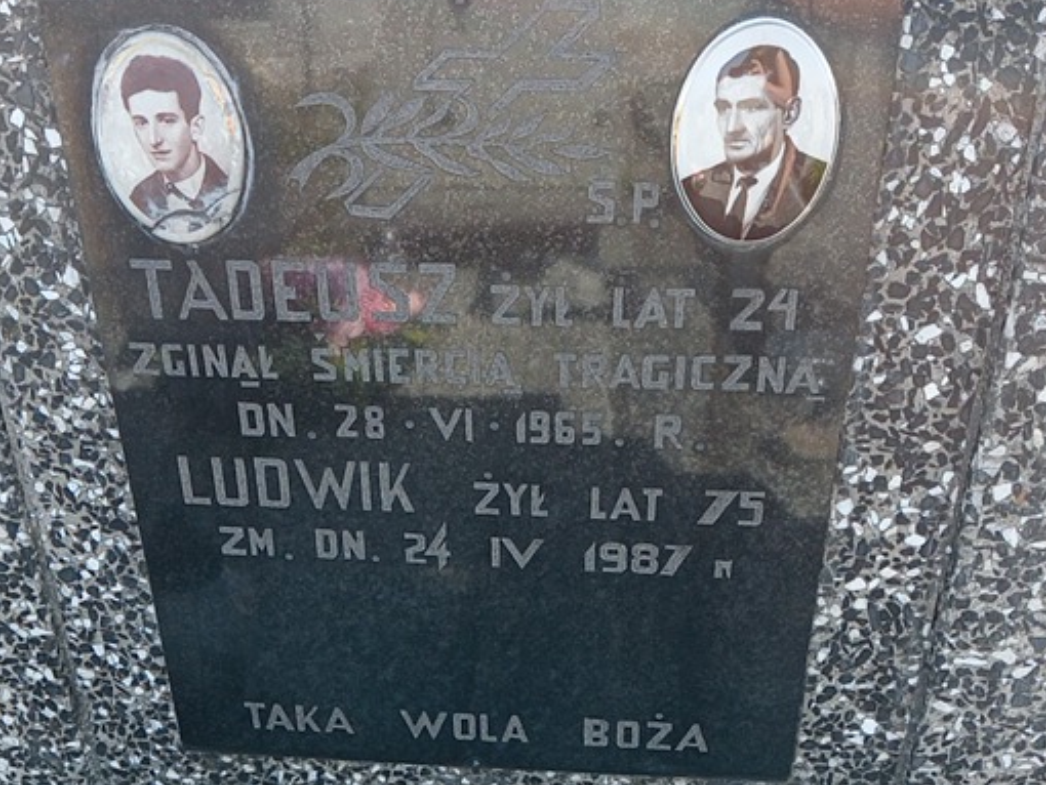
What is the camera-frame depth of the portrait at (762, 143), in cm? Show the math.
Opposite edges: (754, 46), (753, 241)
Actual size across the view ≈ 10.5 cm
Size in the image = sqrt((754 - 753)^2 + (241 - 46)^2) = 195 px
Focal length ≈ 1060 px
Depth = focal length * actual size / size in the image = 1060 * 10.5 / 195 = 57.1 cm
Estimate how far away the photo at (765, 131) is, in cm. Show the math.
Opposite edges: (758, 17), (758, 243)
Actual size across the view ≈ 12.1 cm
Size in the image = 243 - 17 = 226 px
Depth = focal length * actual size / size in the image = 1060 * 12.1 / 226 = 56.8 cm
